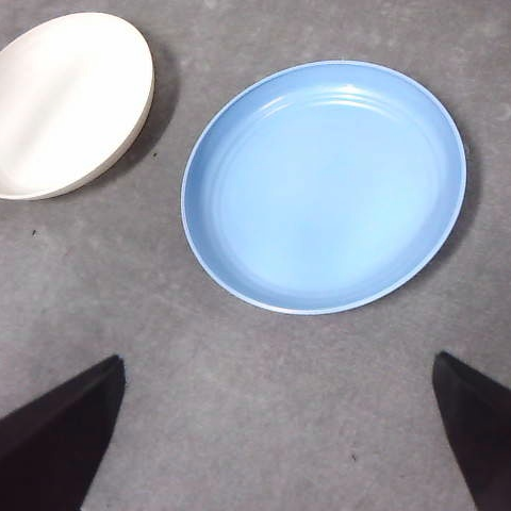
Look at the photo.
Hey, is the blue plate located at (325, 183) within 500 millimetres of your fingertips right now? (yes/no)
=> yes
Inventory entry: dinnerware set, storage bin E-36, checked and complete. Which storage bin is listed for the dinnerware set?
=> The dinnerware set is listed in storage bin E-36.
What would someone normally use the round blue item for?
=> It is normally used for holding or serving food.
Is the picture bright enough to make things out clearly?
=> Yes, the scene is well lit, and the pale dish on the left even looks a little washed out.
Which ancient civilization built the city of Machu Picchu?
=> Machu Picchu was built by the Inca civilization.
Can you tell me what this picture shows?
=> A blue plate and a whitish dish rest on a grey surface, with two dark gripper fingers reaching in from the lower corners.
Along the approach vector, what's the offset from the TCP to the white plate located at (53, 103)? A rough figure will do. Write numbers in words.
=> three hundred sixty-eight millimetres
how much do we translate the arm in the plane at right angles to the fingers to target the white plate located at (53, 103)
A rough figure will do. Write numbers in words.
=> left: two hundred eleven millimetres and up: forty millimetres
